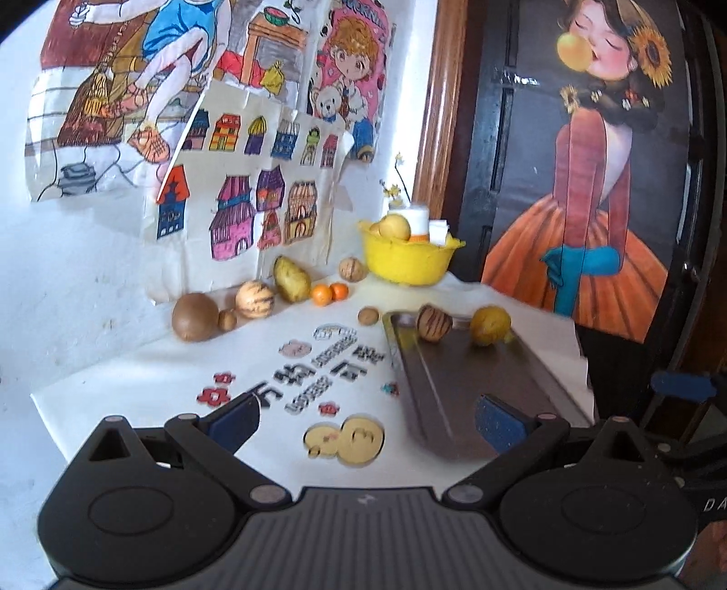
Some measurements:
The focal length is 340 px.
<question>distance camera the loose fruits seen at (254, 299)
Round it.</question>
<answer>That's 41cm.</answer>
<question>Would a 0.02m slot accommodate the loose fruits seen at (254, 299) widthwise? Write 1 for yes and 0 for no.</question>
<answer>0</answer>
